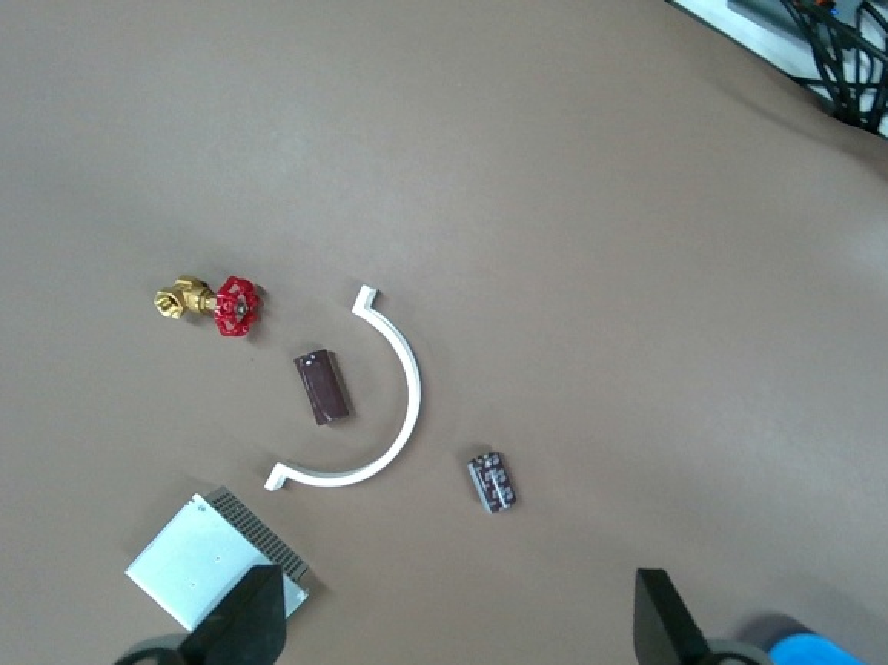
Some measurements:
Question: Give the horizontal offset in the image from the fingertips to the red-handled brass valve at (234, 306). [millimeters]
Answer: From here, 204 mm to the left.

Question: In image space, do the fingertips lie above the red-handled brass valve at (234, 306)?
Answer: Nope.

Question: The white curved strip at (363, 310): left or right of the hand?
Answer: Left, that's it.

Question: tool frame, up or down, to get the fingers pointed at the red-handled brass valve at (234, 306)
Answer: Move the gripper up.

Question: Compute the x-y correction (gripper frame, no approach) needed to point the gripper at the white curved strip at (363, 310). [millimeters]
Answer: The gripper should go 102 mm to the left and 86 mm up.

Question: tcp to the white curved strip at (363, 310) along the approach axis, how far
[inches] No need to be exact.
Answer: About 14 in, forward only.

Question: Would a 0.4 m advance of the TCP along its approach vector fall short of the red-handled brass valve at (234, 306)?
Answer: Nope.

